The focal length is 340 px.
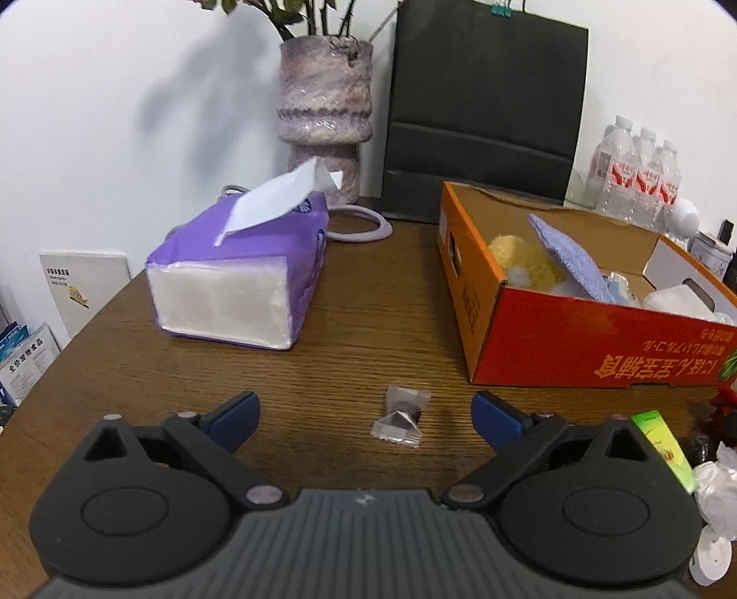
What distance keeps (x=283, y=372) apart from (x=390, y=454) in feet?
0.274

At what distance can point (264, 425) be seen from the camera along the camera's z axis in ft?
0.564

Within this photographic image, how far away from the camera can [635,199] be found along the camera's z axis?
0.444 m

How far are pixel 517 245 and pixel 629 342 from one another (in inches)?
4.86

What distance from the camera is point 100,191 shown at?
0.576 metres

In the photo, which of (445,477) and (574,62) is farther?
(574,62)

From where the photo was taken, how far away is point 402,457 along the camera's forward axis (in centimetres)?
16.2

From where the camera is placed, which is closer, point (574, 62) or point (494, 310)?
point (494, 310)

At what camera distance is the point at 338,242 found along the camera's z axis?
1.219 ft

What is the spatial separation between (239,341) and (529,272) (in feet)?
0.722

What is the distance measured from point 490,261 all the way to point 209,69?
584 millimetres

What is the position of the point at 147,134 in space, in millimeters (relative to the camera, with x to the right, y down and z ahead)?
(-430, -344, 510)

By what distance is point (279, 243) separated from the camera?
193 millimetres

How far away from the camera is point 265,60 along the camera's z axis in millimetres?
440

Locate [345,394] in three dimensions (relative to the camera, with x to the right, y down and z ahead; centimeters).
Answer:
(-1.2, 4.9, 19.6)

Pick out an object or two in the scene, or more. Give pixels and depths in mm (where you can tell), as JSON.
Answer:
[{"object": "vase", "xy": [327, 111], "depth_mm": 377}, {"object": "purple tissue pack", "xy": [244, 277], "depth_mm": 188}, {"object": "orange-red cardboard box", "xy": [479, 295], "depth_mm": 199}, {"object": "yellow plush", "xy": [525, 263], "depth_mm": 252}, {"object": "green packet", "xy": [663, 447]}]

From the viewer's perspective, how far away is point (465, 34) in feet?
1.048
